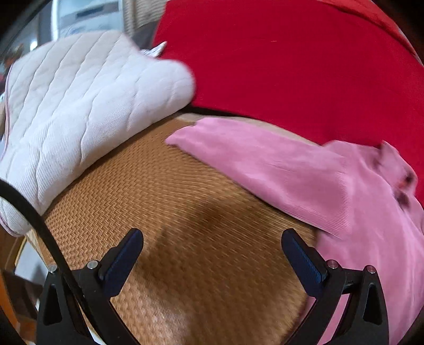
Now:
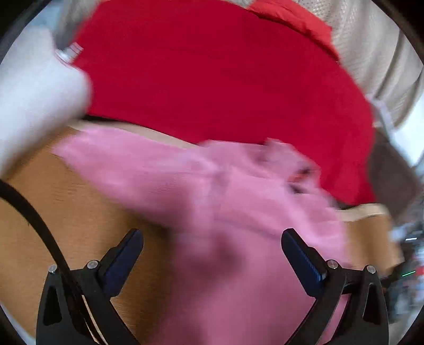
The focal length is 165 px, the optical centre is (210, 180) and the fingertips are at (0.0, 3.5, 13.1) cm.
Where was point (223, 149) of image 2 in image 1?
[346, 151]
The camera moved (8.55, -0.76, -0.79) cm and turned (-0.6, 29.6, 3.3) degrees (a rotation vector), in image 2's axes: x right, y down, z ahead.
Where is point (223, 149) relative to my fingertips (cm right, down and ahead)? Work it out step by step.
Same point in image 1: (346, 151)
Lens distortion: too large to triangulate
Depth by eye ≈ 35.5 cm
Right of the camera = (x - centre x) * depth / focal length = (223 - 210) * 35.5 / 165 = 2.8 cm
Down from the camera = (y - centre y) * depth / focal length = (149 - 180) * 35.5 / 165 = -6.7 cm
From the fingertips = (right, down, depth) - fingertips = (2.8, -6.7, 35.5) - (0.0, 3.5, 13.1) = (2.8, -10.2, 22.4) cm
Between the fingers? no
